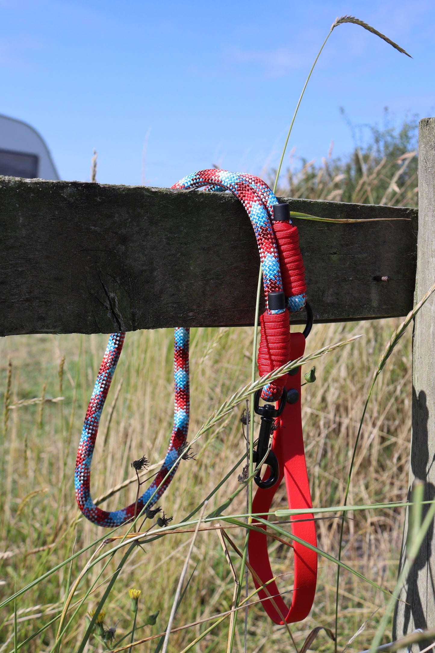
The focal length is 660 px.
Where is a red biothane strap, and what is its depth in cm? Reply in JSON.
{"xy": [296, 499], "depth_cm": 50.2}
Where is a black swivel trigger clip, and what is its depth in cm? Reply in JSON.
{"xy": [264, 438], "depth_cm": 50.0}
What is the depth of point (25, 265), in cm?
45.2
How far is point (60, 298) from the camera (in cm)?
46.4
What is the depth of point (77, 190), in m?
0.457
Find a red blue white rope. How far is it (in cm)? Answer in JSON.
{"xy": [178, 437], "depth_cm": 56.8}
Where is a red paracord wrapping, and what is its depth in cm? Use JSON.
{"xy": [274, 347], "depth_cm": 49.7}
